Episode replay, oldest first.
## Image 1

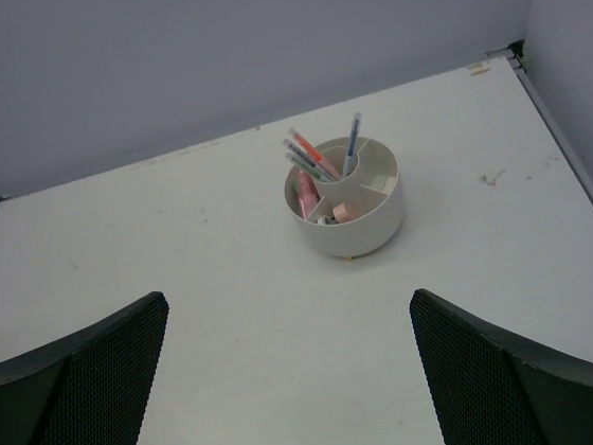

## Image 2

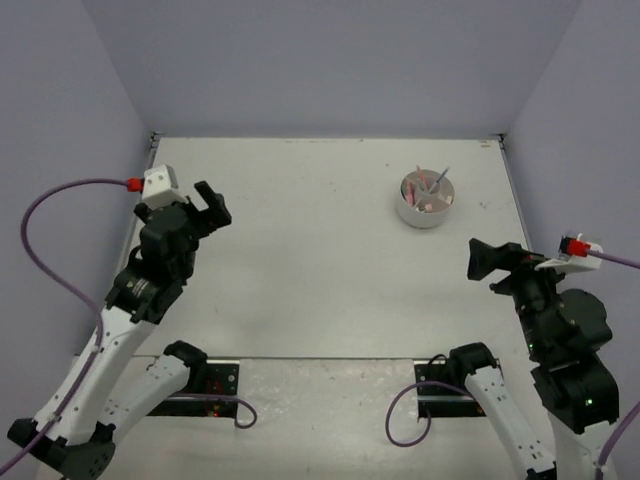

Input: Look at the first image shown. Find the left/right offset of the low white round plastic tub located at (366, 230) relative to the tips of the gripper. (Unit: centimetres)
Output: right: 8.9
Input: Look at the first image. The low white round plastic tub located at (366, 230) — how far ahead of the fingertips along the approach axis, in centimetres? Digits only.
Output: 24.1
